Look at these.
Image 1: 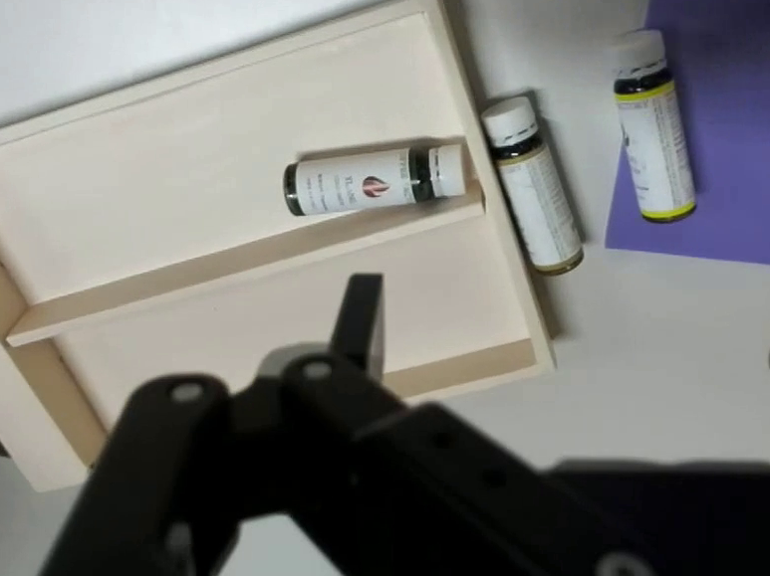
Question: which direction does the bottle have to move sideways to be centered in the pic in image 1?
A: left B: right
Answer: A: left

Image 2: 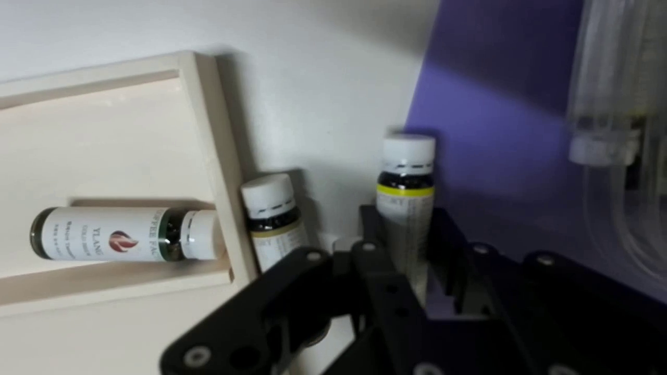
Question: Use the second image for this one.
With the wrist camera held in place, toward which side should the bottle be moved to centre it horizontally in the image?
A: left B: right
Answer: B: right

